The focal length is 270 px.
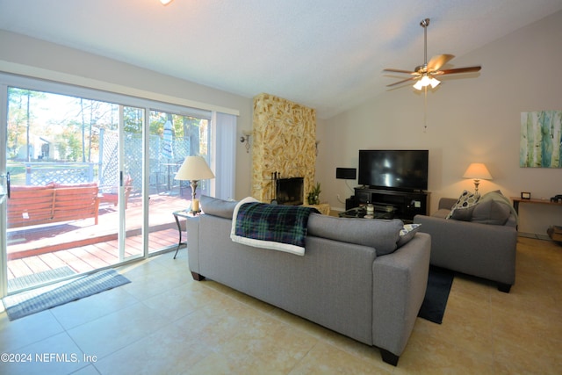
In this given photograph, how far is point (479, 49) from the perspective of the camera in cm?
489

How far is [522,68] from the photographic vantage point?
14.9ft

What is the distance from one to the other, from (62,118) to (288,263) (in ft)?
9.02

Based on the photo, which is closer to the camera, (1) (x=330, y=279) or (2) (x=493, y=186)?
(1) (x=330, y=279)

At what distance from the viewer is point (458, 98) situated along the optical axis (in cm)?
512

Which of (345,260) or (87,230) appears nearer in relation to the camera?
(345,260)

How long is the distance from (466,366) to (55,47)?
4.24 meters

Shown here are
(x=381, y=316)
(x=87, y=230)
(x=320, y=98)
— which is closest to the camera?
(x=381, y=316)

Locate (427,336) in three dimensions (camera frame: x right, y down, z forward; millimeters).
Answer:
(1059, 1081, 1925)

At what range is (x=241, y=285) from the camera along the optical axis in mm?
2354

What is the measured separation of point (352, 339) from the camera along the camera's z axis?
6.22 feet

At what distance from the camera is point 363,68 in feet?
15.4

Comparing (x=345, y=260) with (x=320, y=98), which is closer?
(x=345, y=260)

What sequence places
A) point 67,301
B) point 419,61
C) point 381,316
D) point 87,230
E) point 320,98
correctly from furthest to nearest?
point 320,98
point 419,61
point 87,230
point 67,301
point 381,316

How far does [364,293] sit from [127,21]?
3.09 metres

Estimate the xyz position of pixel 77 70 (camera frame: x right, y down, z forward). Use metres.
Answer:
(-2.08, -1.19, 2.72)

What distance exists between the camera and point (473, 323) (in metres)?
2.08

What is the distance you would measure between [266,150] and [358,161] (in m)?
2.60

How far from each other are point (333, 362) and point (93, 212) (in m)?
3.02

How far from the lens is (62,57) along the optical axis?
8.61 ft

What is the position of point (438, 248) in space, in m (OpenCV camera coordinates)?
(1.74, 0.68, 2.93)

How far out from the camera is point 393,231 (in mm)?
1705

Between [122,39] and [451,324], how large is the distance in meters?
3.96
